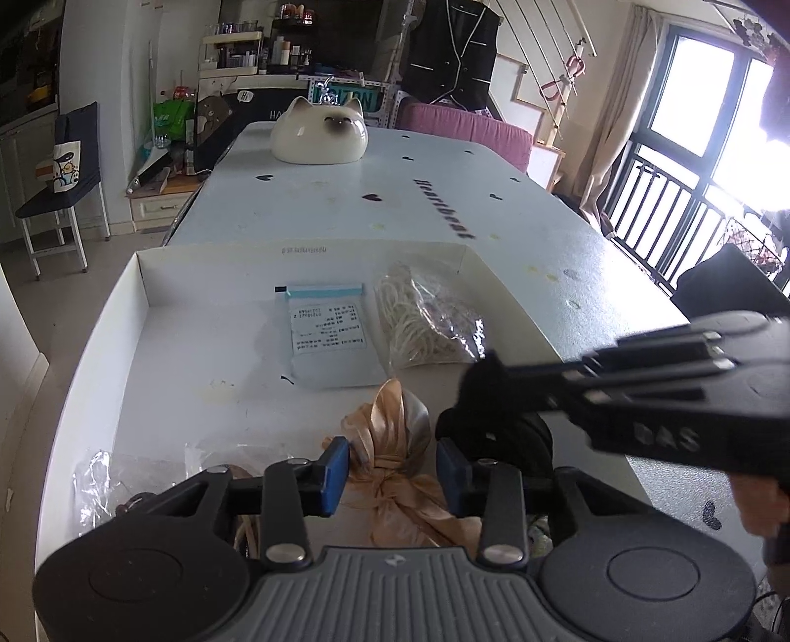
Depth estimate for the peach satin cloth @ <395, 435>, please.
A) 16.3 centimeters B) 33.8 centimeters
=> A) 16.3 centimeters
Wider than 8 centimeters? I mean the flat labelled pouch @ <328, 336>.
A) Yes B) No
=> B) No
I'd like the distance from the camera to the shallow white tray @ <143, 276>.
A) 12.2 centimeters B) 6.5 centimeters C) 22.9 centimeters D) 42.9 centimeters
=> C) 22.9 centimeters
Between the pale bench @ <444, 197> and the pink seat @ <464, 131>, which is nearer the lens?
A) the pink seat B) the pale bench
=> B) the pale bench
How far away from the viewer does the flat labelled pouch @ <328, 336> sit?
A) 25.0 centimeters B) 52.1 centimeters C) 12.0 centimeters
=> A) 25.0 centimeters
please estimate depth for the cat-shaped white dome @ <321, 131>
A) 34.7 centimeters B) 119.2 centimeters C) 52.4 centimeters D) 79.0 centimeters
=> C) 52.4 centimeters
